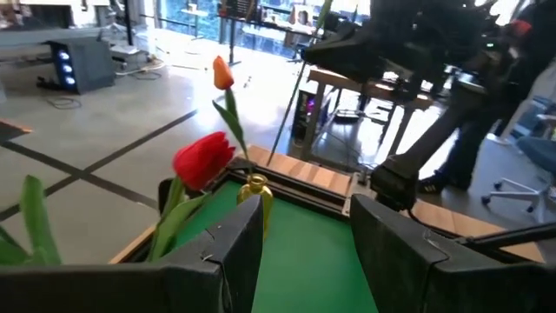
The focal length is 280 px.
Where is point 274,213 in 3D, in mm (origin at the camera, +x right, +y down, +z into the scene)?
(-14, 115, 600)

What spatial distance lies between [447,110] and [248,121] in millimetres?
2513

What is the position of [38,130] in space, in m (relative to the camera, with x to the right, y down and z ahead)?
(-1.904, -0.222, 2.187)

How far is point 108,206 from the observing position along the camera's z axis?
1640 mm

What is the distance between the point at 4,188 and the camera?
163.0 centimetres

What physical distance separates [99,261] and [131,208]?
38.6 centimetres

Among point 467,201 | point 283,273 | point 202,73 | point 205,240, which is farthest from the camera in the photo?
point 202,73

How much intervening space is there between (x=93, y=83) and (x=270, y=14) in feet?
8.173

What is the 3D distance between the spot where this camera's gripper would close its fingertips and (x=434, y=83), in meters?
0.259

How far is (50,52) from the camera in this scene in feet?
9.596

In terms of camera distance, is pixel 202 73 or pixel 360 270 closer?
pixel 360 270

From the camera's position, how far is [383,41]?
0.304 metres

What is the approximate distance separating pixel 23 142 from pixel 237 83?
243.1cm

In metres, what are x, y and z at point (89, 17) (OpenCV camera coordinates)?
(-2.084, -1.542, 3.037)

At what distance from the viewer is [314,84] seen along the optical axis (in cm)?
272.0

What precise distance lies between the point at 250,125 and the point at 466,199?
205.2cm

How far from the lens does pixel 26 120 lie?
2278 mm

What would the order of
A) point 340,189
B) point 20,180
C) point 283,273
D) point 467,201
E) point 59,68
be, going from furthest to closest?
point 59,68, point 467,201, point 20,180, point 340,189, point 283,273

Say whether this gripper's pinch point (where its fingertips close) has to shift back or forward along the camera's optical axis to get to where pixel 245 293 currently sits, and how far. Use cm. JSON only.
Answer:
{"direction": "back", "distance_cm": 3.4}

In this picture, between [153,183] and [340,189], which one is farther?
[153,183]

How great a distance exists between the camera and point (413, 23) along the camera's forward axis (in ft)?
1.022

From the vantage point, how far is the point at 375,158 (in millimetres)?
2370

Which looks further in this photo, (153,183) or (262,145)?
(262,145)

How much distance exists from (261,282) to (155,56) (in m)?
4.313

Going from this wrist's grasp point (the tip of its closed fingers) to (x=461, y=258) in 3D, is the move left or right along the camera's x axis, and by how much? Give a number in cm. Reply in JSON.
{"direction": "right", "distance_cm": 2.8}

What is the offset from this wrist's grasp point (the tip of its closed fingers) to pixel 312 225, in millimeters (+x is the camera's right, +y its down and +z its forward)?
(55, 119, 477)

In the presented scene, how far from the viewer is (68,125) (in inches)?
91.38
